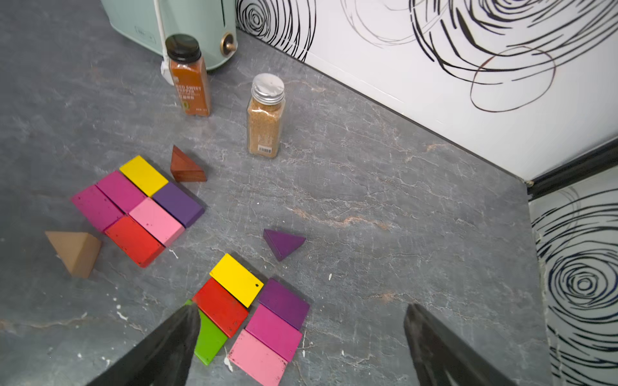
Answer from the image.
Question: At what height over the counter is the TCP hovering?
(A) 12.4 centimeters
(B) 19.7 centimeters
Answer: B

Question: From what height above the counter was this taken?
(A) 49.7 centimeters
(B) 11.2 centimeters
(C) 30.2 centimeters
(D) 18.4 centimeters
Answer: C

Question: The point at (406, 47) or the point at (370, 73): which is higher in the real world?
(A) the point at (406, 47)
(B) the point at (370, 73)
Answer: A

